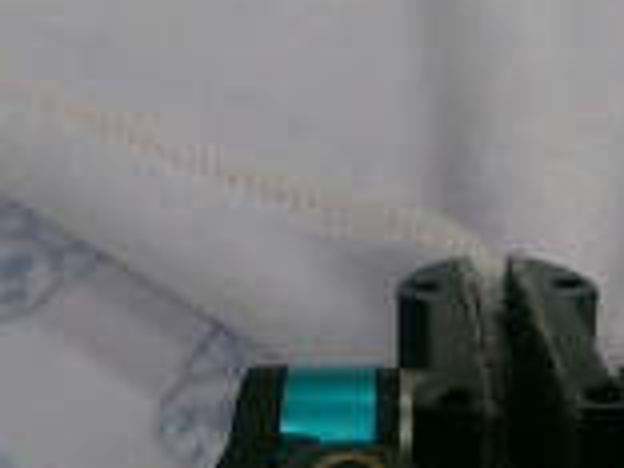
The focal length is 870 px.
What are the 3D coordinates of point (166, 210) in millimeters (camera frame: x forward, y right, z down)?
(142, -23, -4)

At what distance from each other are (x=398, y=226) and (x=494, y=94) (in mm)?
45

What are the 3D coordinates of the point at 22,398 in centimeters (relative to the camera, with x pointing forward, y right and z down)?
(14.6, -4.7, 2.7)

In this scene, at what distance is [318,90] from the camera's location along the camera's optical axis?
172 millimetres

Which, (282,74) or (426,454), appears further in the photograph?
(282,74)

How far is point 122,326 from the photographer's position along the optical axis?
0.493 ft

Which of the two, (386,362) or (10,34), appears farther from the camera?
(10,34)

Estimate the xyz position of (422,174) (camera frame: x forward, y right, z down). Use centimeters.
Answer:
(15.0, 1.9, -1.0)

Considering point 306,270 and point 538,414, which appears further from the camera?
point 306,270

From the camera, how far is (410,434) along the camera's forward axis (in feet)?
0.260

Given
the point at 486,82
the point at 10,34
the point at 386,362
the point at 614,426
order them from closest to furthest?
the point at 614,426 < the point at 386,362 < the point at 486,82 < the point at 10,34

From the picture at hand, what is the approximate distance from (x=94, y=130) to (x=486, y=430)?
0.109 meters

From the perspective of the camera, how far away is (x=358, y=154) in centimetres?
15.8

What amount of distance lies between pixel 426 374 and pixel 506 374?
0.046 feet

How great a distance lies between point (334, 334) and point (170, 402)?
3.6 centimetres

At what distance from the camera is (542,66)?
0.161 m

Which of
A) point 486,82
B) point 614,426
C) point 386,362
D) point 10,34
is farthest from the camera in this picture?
point 10,34

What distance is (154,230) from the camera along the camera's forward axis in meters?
0.140

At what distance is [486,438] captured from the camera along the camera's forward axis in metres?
0.076

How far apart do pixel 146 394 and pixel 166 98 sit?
0.064 metres

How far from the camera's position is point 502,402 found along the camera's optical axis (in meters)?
0.093

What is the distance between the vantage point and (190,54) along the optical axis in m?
0.185

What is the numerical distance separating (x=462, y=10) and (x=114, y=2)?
78 mm
